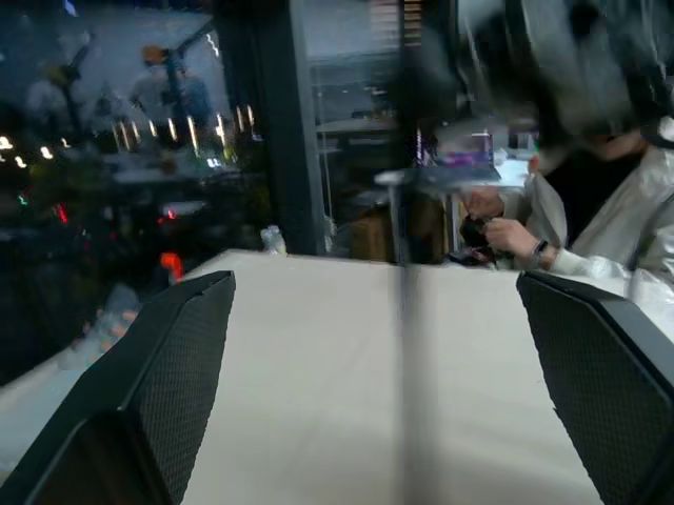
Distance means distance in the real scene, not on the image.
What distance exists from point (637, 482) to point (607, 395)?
13 millimetres

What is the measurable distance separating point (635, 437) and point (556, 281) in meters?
0.04

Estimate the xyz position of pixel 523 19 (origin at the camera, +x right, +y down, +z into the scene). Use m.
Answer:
(0.067, -0.085, 0.147)

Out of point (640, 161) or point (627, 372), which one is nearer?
point (627, 372)

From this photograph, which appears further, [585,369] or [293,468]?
[293,468]

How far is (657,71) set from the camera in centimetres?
14.5

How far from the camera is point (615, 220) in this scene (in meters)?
0.83

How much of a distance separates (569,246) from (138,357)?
0.98 metres

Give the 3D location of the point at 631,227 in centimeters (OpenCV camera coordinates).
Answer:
(58.3, -5.5, 81.5)

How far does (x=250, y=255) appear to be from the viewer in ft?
2.81

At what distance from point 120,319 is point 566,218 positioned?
2.914 feet

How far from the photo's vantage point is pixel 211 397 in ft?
0.28

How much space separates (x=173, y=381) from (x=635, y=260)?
0.96 meters

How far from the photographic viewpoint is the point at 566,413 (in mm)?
82

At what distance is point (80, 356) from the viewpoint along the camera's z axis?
41.8cm

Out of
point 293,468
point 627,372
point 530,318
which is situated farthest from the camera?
point 293,468

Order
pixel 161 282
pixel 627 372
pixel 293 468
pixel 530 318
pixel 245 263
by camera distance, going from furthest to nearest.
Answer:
pixel 245 263 > pixel 161 282 > pixel 293 468 > pixel 530 318 > pixel 627 372

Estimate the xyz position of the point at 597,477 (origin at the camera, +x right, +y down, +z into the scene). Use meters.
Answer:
(0.046, 0.039, 0.073)

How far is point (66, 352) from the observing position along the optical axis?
42.4 centimetres

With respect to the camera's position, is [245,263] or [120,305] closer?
[120,305]

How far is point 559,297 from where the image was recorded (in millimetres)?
84

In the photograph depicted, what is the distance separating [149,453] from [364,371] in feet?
1.35

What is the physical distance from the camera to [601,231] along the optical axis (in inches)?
33.41
